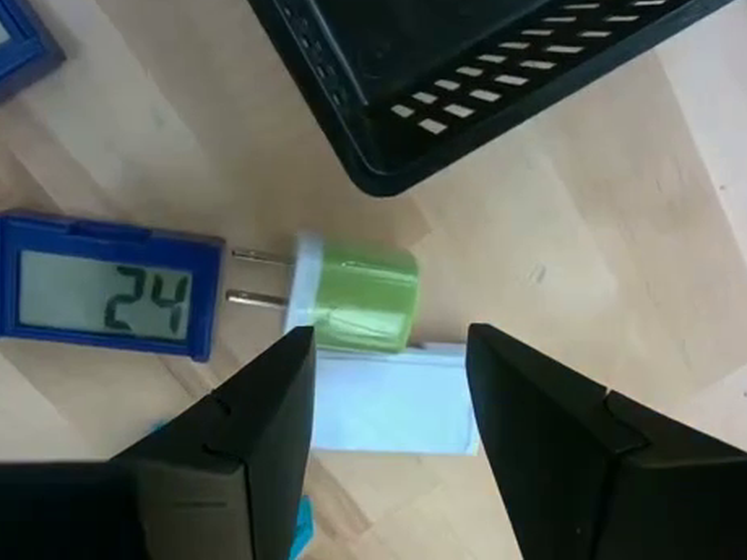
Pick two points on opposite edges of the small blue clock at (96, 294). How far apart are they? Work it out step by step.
Actual size ~ 3.6 cm
Opposite edges: (91, 344), (104, 223)
Apparent size = sqrt((104 - 91)**2 + (344 - 223)**2) = 122 px
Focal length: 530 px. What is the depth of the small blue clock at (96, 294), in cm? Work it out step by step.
Distance from the camera = focal length * actual size / apparent size = 530 * 3.6 / 122 = 15.6 cm
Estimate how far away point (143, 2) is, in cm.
14.6
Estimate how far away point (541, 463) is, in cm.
7.4
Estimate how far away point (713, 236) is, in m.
0.186
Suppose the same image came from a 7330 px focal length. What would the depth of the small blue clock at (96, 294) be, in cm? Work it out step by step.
Distance from the camera = focal length * actual size / apparent size = 7330 * 3.6 / 122 = 216.3 cm
